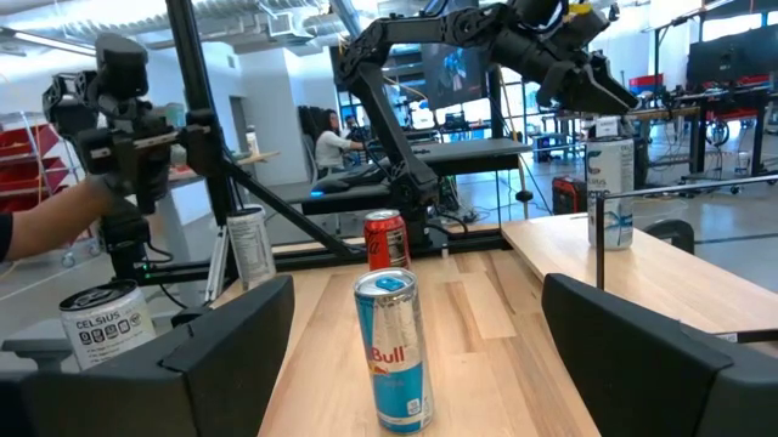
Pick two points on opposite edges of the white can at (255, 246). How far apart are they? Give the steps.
Real span ≈ 5.5 cm
Endpoints: (234, 251), (269, 243)
Apparent span = √((269 − 234)² + (251 − 243)²) = 36 px
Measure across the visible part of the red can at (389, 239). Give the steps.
Real span ≈ 6.2 cm
Endpoints: (366, 242), (406, 238)
Apparent span = √((406 − 366)² + (242 − 238)²) = 40 px
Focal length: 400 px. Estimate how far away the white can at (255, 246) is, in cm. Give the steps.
Distance = focal length × real span ÷ apparent span = 400 × 5.5 ÷ 36 = 61.1 cm
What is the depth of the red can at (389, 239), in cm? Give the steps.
Distance = focal length × real span ÷ apparent span = 400 × 6.2 ÷ 40 = 62.0 cm
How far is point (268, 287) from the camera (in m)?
0.10
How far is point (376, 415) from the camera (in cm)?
36.8
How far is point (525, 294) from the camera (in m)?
0.56
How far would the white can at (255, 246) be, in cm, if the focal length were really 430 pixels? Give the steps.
Distance = focal length × real span ÷ apparent span = 430 × 5.5 ÷ 36 = 65.7 cm
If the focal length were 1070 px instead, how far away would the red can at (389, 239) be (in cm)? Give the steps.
Distance = focal length × real span ÷ apparent span = 1070 × 6.2 ÷ 40 = 165.8 cm
